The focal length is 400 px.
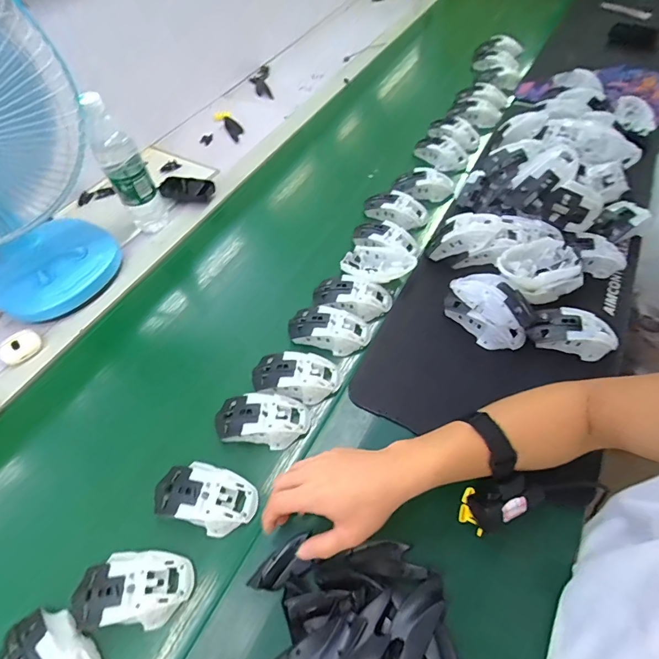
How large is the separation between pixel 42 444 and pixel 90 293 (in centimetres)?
44.3

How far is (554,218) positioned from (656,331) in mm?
354

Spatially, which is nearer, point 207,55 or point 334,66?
point 334,66

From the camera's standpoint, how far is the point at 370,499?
14.02 inches

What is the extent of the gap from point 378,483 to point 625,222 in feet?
1.99

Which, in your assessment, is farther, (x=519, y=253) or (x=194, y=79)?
(x=194, y=79)

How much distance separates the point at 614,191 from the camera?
672 mm

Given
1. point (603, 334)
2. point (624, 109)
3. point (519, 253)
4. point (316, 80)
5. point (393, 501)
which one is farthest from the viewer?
point (316, 80)

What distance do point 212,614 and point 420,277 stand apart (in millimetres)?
490

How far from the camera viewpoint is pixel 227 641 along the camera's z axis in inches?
15.08

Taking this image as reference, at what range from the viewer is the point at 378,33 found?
1.05 m

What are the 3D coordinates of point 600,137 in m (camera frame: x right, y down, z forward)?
(0.480, -0.341, 0.711)

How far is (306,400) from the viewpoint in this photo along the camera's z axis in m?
0.52

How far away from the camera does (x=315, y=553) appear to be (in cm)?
36.5

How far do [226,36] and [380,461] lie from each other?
188.9 cm

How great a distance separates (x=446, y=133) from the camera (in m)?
0.81

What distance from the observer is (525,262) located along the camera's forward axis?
1.866 ft

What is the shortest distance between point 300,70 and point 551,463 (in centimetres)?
111.3

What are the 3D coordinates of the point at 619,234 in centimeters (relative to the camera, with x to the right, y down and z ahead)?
(46.9, -15.4, 64.9)

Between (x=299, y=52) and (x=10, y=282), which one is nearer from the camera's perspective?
(x=10, y=282)

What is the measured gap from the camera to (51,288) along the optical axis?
2.016 ft

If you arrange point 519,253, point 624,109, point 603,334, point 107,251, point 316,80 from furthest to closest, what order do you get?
point 316,80 → point 624,109 → point 107,251 → point 519,253 → point 603,334

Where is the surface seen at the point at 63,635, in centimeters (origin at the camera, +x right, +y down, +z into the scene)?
(-25.3, 29.1, 38.2)
